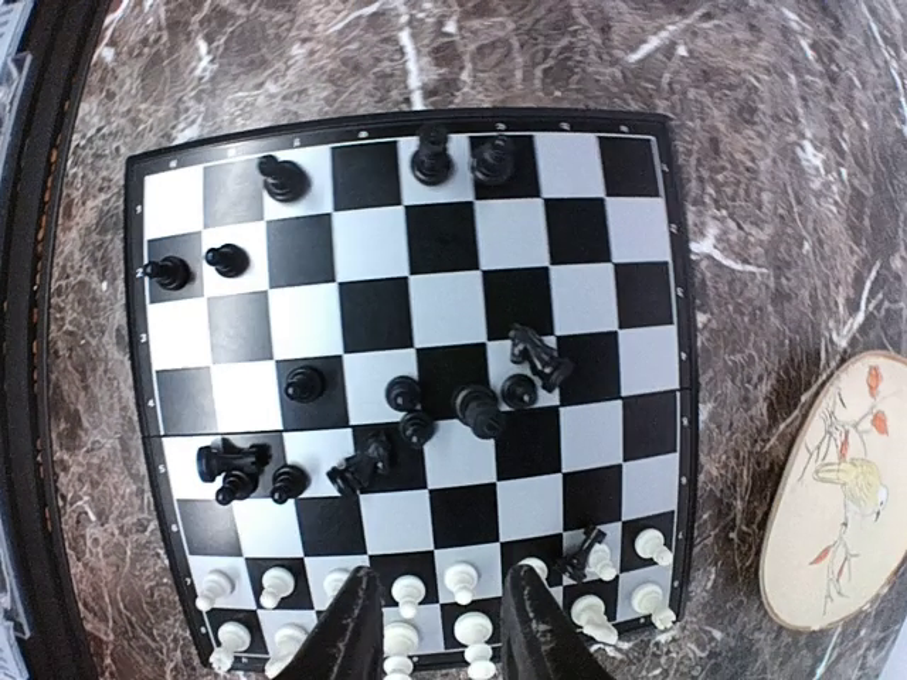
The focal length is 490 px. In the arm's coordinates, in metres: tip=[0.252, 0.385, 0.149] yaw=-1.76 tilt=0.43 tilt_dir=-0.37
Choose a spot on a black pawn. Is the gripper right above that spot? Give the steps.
Black pawn: at (228, 258)
Going straight down, the gripper lands at: (421, 450)
Gap right in the picture ≈ -0.084 m
Gap up in the picture ≈ 0.086 m
Picture right, in the arm's axes = (cos(yaw), sin(yaw)) = (cos(-1.76), sin(-1.76)) = (-0.188, -0.982)
Picture up, in the arm's axes = (-sin(yaw), cos(yaw)) = (0.982, -0.188)
Move = gap right * picture right + gap up * picture up = -0.084 * (-0.188, -0.982) + 0.086 * (0.982, -0.188) = (0.100, 0.066) m
New position = tip + move = (0.252, 0.385) + (0.100, 0.066) = (0.352, 0.451) m
Distance to move = sqrt(0.100^2 + 0.066^2) = 0.120 m
Lined up (within 0.02 m)? 0.120 >= 0.02, so no
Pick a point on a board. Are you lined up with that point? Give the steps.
Board: at (383, 276)
Going straight down, the gripper lands at: (421, 450)
Gap right in the picture ≈ -0.016 m
Gap up in the picture ≈ 0.077 m
Picture right, in the arm's axes = (cos(yaw), sin(yaw)) = (cos(-1.76), sin(-1.76)) = (-0.188, -0.982)
Picture up, in the arm's axes = (-sin(yaw), cos(yaw)) = (0.982, -0.188)
Move = gap right * picture right + gap up * picture up = -0.016 * (-0.188, -0.982) + 0.077 * (0.982, -0.188) = (0.079, 0.001) m
New position = tip + move = (0.252, 0.385) + (0.079, 0.001) = (0.331, 0.386) m
Distance to move = sqrt(0.079^2 + 0.001^2) = 0.079 m
Lined up (within 0.02 m)? 0.079 >= 0.02, so no
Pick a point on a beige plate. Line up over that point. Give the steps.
Beige plate: at (836, 537)
Going straight down, the gripper lands at: (421, 450)
Gap right in the picture ≈ 0.285 m
Gap up in the picture ≈ -0.089 m
Picture right, in the arm's axes = (cos(yaw), sin(yaw)) = (cos(-1.76), sin(-1.76)) = (-0.188, -0.982)
Picture up, in the arm's axes = (-sin(yaw), cos(yaw)) = (0.982, -0.188)
Move = gap right * picture right + gap up * picture up = 0.285 * (-0.188, -0.982) + (-0.089) * (0.982, -0.188) = (-0.141, -0.263) m
New position = tip + move = (0.252, 0.385) + (-0.141, -0.263) = (0.111, 0.122) m
Distance to move = sqrt((-0.141)^2 + (-0.263)^2) = 0.298 m
Lined up before moving (within 0.02 m)? 0.298 >= 0.02, so no
